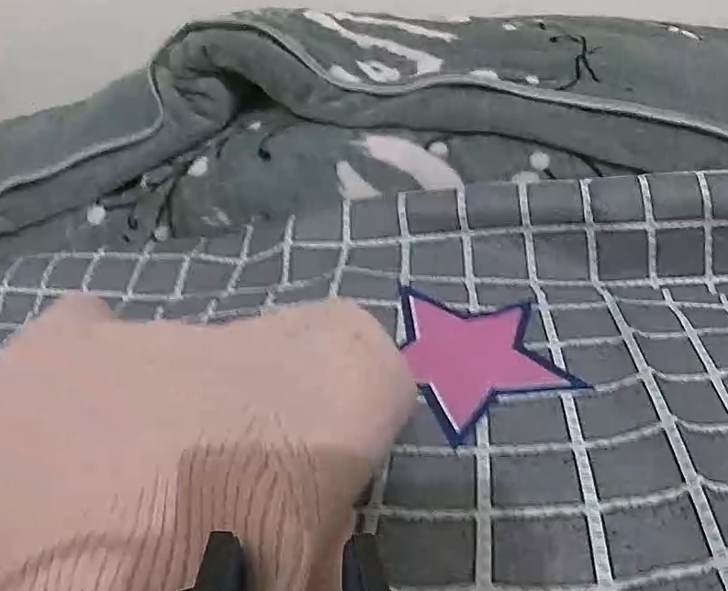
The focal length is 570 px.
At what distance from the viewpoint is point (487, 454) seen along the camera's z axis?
9.15 inches

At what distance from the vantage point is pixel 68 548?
0.127m

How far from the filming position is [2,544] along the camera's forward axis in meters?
0.127

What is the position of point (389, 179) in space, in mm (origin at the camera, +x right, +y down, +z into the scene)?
(20, -88, 421)

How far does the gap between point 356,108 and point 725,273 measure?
0.302 m

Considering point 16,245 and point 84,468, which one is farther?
point 16,245

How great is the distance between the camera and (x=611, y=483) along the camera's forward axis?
0.201 meters

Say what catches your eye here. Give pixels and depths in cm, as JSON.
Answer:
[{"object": "grey-green blanket", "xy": [468, 94], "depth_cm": 41.9}, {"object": "grey checked bedspread", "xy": [698, 517], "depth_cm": 17.0}, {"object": "pink ribbed knit garment", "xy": [119, 443], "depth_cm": 17.8}]

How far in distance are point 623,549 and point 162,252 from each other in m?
0.396

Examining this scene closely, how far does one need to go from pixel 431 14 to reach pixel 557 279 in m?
0.533

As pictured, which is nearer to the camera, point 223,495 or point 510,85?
point 223,495

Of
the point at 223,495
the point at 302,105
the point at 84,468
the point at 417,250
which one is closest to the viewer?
the point at 223,495

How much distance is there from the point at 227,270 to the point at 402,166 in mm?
154

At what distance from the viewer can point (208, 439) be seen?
17.2 cm

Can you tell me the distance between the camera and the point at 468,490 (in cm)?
21.5

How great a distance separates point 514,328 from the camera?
318 mm

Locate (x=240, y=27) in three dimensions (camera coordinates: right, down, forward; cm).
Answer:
(-9.7, -23.8, 44.6)

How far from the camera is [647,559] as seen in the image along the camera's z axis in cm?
16.1
